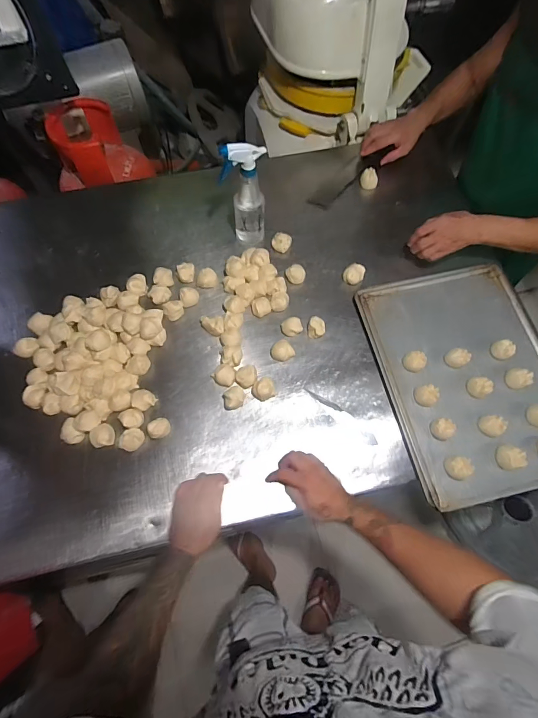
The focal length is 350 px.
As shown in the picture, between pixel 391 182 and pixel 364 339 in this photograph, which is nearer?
pixel 364 339

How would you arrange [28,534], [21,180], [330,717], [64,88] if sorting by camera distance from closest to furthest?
[330,717] → [28,534] → [64,88] → [21,180]

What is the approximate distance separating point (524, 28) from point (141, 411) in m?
0.98

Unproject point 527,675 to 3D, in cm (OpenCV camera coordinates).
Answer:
(20.0, 24.4, 27.2)

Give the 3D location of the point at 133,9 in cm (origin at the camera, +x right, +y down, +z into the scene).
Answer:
(-49.6, -127.4, 128.7)

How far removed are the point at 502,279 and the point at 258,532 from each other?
120.0 cm

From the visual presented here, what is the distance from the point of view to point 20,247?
0.82m

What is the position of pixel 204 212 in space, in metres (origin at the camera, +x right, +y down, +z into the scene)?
(-0.159, -0.363, 0.878)

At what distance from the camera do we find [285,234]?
824 mm

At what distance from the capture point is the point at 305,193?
3.163 ft

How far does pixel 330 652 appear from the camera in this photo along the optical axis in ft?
1.44

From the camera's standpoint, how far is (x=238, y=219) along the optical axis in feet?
2.56

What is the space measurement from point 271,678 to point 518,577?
3.945ft

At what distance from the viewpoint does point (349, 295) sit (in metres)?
0.81

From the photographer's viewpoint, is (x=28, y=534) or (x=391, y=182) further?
(x=391, y=182)

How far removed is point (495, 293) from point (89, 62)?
137.5 centimetres

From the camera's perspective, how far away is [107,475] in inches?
26.46

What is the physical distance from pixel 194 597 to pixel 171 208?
4.287 feet

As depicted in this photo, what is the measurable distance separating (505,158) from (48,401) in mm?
1089

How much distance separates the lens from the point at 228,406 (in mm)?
692

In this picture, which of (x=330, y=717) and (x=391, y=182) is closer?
(x=330, y=717)

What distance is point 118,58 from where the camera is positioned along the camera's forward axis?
3.695ft

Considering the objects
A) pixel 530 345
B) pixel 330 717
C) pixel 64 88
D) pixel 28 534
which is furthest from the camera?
pixel 64 88
